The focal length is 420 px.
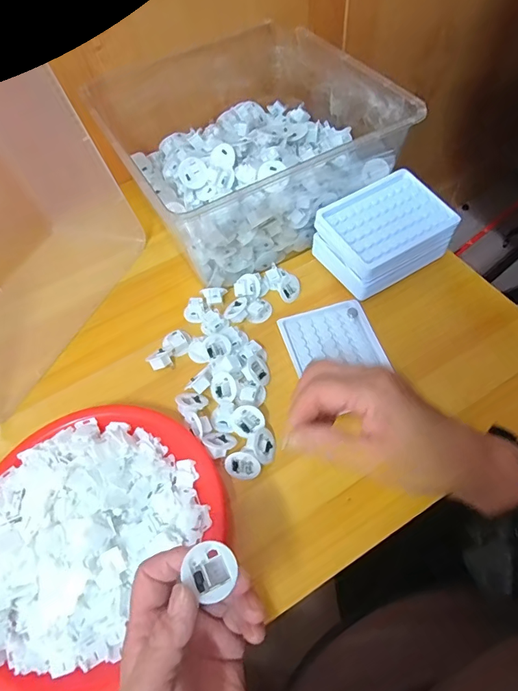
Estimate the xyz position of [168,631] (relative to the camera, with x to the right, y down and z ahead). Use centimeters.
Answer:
(-4.9, 15.4, 22.8)

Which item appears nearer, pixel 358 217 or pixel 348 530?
pixel 348 530

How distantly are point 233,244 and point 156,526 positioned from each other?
0.993 ft

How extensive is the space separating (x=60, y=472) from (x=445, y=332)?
0.453 m

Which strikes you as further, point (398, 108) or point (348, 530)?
point (398, 108)

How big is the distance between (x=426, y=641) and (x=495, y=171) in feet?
4.048

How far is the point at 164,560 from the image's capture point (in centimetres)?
26.7

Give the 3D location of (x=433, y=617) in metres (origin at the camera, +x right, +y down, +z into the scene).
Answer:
(0.115, 0.179, 0.279)

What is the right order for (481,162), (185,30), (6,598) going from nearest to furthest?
(6,598)
(185,30)
(481,162)

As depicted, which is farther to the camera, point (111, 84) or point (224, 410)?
point (111, 84)

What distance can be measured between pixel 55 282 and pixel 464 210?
1.132 meters

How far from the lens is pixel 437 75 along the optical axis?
2.772 feet

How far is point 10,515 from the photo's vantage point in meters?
0.374

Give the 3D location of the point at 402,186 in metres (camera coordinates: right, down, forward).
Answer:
(0.169, -0.187, 0.499)

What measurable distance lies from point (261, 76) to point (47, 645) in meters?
0.709

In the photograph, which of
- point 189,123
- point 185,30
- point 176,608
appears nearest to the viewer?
point 176,608

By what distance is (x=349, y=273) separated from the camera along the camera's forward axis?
47.9 centimetres

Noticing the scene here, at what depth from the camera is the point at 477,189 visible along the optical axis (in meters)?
1.201

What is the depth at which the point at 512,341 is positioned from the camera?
1.579 feet

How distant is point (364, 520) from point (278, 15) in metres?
0.641

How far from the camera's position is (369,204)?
0.490 m

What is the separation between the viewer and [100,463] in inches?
15.11

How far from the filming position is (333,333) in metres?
0.475
